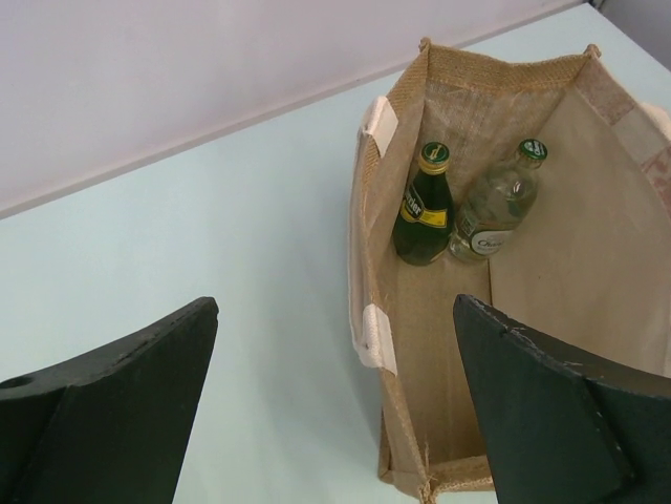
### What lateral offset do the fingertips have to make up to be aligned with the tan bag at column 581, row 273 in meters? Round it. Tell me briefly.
About 0.23 meters right.

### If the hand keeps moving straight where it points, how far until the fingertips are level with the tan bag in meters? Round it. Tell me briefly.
Looks like 0.14 meters.

